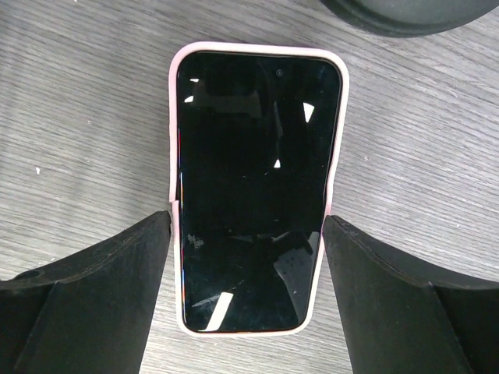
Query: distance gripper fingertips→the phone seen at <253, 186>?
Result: Approximately 0.019 m
